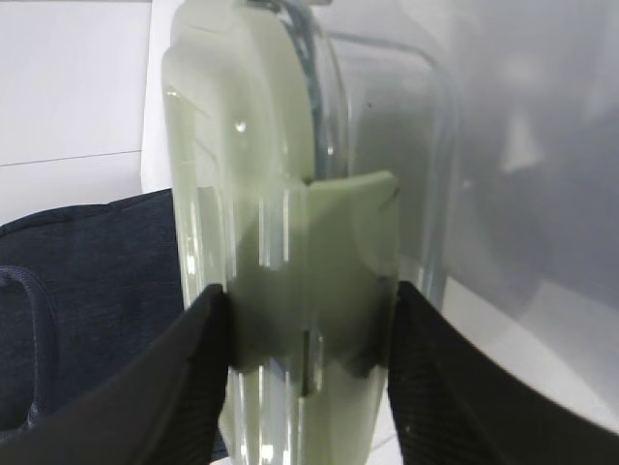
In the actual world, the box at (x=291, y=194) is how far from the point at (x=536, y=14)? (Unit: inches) 2.5 in
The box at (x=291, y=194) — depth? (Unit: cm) 8.5 cm
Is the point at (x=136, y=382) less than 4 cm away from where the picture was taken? No
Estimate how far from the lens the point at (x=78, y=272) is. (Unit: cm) 36.2 cm
